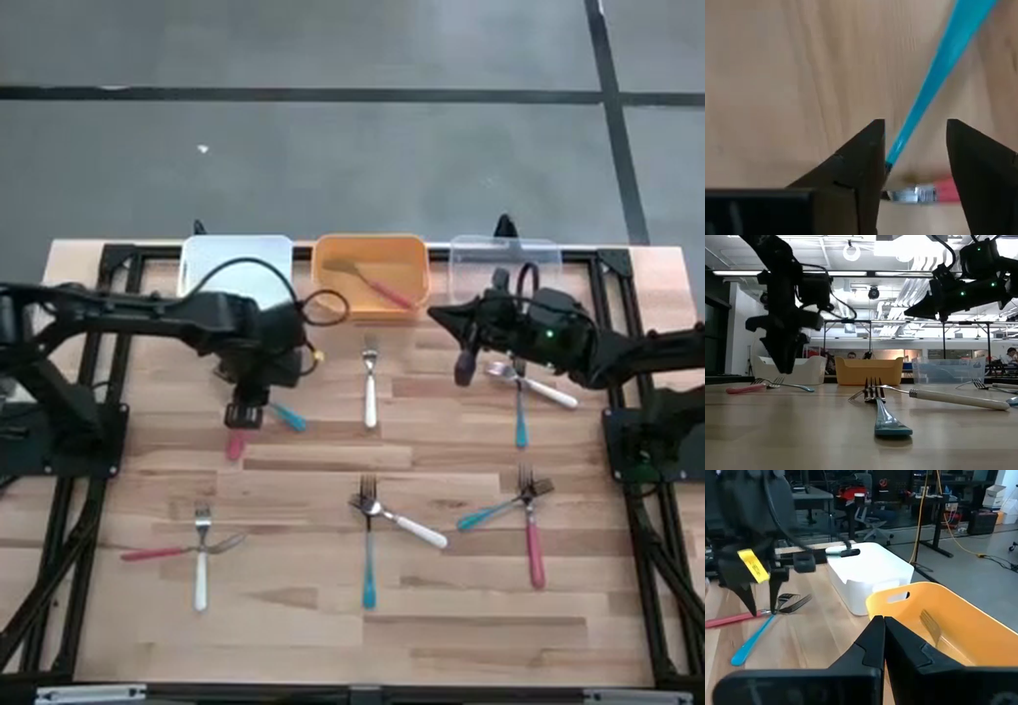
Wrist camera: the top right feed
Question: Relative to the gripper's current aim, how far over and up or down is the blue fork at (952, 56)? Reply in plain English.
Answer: I'd say 1.7 cm right and 2.3 cm up.

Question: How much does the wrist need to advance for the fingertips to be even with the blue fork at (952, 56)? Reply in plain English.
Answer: 3.1 cm more.

